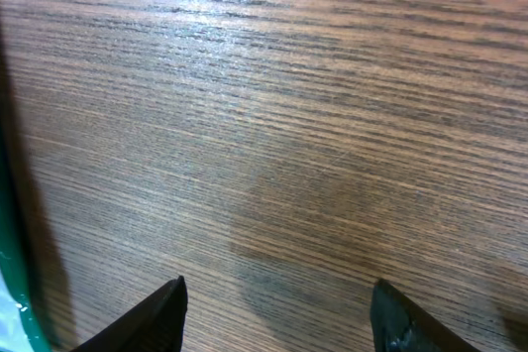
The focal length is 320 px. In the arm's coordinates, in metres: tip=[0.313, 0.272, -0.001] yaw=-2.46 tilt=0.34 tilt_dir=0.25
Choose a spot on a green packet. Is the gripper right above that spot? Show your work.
Green packet: at (3, 333)
Spot straight below the gripper: (289, 275)
Offset right in the picture ≈ -0.144 m
Offset up in the picture ≈ -0.060 m
Picture right, in the arm's axes = (cos(yaw), sin(yaw)) = (cos(-2.46), sin(-2.46)) = (-0.777, -0.630)
Picture up, in the arm's axes = (-sin(yaw), cos(yaw)) = (0.630, -0.777)
Move = offset right × picture right + offset up × picture up = -0.144 × (-0.777, -0.630) + (-0.060) × (0.630, -0.777) = (0.074, 0.137) m
New position = tip + move = (0.313, 0.272) + (0.074, 0.137) = (0.387, 0.409) m
Distance to move = √(0.074² + 0.137²) = 0.156 m
Lined up (within 0.02 m)? 0.156 ≥ 0.02, so no
